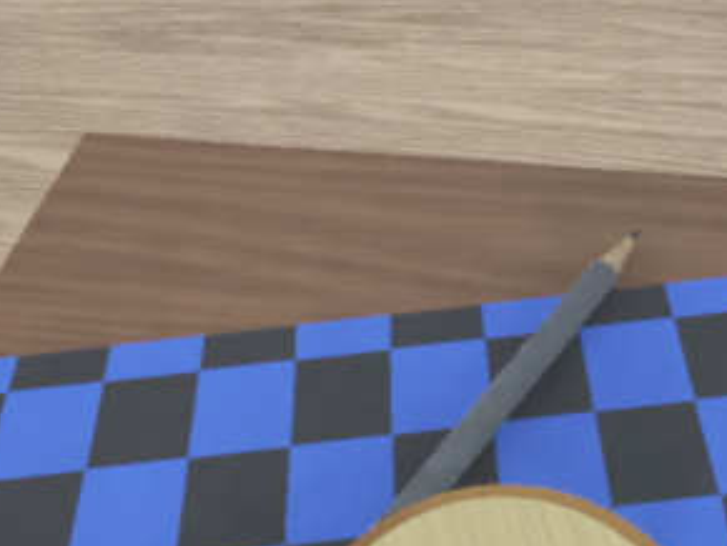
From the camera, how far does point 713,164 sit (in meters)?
1.318

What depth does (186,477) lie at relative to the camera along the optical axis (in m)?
0.302

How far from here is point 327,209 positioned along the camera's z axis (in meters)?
0.363

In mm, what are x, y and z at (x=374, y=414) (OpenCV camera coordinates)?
(4, 44, 304)

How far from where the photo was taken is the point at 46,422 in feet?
1.062

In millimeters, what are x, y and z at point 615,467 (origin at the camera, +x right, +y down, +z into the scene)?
(73, 57, 278)

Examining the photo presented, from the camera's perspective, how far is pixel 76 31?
1.745 metres

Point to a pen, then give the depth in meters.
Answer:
(512, 381), 0.290 meters

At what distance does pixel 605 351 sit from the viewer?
30.3 centimetres

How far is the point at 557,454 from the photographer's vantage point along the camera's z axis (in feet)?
0.932

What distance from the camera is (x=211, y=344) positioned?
331 millimetres
